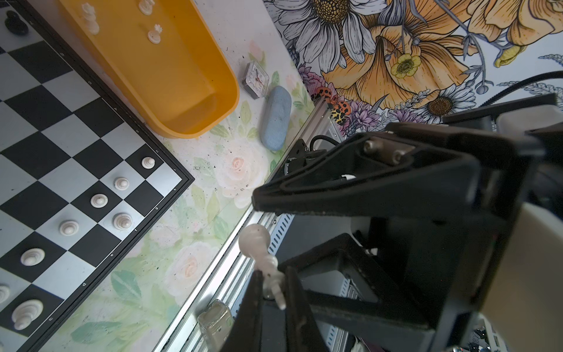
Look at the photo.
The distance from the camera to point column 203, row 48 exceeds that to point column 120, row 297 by 3.1 inches.
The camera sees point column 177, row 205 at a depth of 13.0 inches.
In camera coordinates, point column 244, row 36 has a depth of 18.3 inches.
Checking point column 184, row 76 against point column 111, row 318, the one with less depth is point column 111, row 318.
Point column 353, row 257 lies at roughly 4.9 inches from the camera.
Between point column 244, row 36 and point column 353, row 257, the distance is 19.6 inches.
